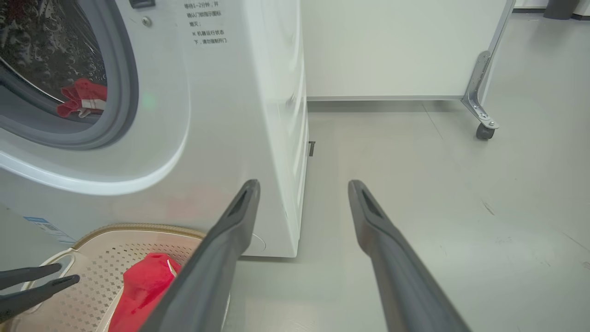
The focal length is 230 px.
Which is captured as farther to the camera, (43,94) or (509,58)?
(509,58)

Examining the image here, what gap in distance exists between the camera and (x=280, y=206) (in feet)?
1.136

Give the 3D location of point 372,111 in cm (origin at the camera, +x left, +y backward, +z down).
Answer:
(-30.8, -89.3, -28.2)

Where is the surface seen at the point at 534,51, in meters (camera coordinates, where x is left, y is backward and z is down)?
(-1.431, -1.264, -0.777)

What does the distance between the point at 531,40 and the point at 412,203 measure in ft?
6.067

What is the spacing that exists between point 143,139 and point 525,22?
2919 mm

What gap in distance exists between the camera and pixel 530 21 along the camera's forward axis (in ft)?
5.859

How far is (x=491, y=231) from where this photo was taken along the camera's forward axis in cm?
49.3

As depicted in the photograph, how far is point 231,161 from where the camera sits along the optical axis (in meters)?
0.288

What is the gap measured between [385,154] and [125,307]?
72.1 cm

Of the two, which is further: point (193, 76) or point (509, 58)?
point (509, 58)

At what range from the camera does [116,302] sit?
42.4 centimetres

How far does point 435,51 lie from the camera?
68.9cm

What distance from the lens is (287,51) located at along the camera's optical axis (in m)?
0.362

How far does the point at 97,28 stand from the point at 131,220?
1.026ft

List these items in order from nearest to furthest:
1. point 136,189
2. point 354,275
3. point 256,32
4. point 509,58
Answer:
point 256,32 < point 136,189 < point 354,275 < point 509,58

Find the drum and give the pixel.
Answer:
[32,42]

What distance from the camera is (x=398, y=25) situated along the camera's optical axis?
2.134 ft
